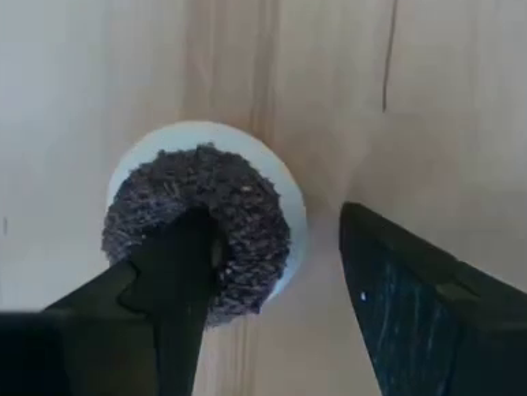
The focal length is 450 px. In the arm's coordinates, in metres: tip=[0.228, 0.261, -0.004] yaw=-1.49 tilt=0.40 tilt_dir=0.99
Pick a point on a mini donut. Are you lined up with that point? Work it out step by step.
Mini donut: at (255, 219)
Spot straight below the gripper: (286, 232)
Error right in the image ≈ -0.004 m
Error up in the image ≈ 0.006 m
Image right, in the arm's axes = (cos(yaw), sin(yaw)) = (cos(-1.49), sin(-1.49)) = (0.081, -0.997)
Image up, in the arm's axes = (-sin(yaw), cos(yaw)) = (0.997, 0.081)
Move = error right × image right + error up × image up = -0.004 × (0.081, -0.997) + 0.006 × (0.997, 0.081) = (0.006, 0.004) m
Goal = tip + move = (0.228, 0.261) + (0.006, 0.004) = (0.234, 0.265) m
Length of the move = √(0.006² + 0.004²) = 0.007 m
Lined up (within 0.02 m)? 0.007 < 0.02, so yes
